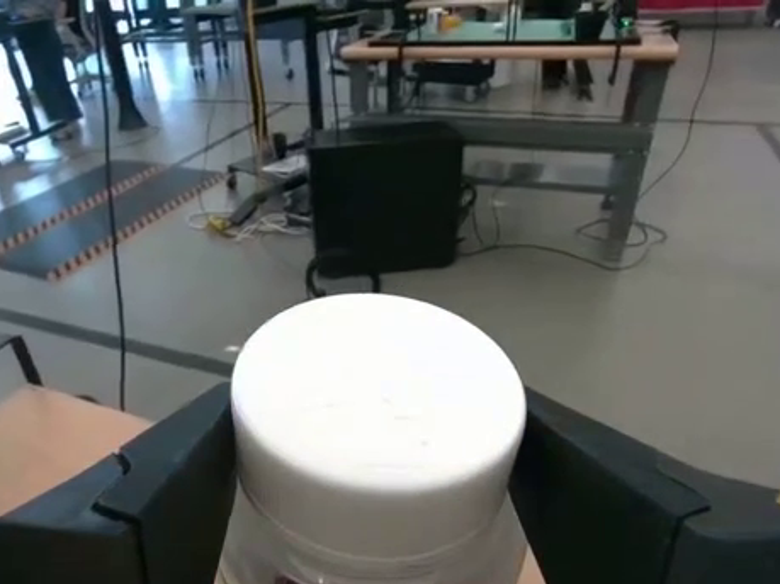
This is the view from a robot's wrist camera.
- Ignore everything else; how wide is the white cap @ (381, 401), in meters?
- Maybe 0.044 m.
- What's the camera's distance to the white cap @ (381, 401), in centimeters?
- Looks like 8.8 cm.
